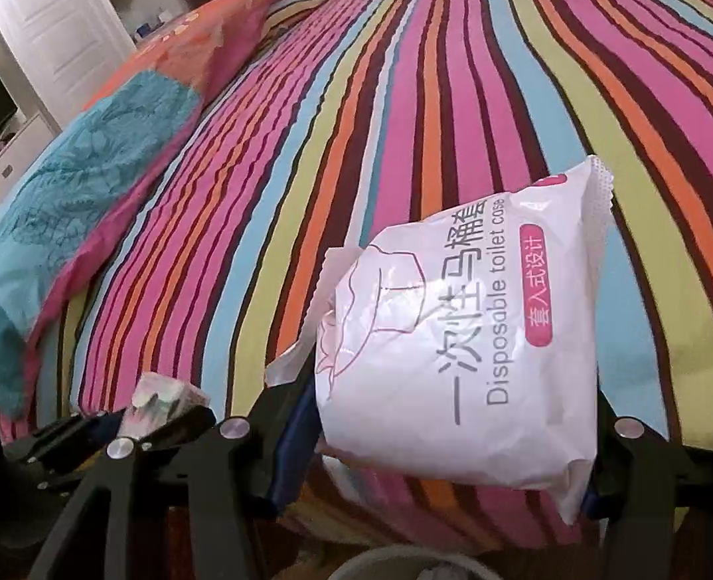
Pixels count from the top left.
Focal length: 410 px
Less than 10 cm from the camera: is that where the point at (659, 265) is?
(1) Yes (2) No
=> 2
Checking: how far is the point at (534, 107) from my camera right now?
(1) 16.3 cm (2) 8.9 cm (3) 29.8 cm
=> 3
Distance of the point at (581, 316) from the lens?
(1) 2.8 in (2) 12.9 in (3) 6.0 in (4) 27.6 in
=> 1
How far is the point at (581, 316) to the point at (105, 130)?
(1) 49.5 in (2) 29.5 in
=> 2
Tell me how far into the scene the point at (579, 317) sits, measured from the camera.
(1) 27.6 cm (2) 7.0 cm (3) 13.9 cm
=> 2
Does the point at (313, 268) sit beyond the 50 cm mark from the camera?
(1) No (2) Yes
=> 1
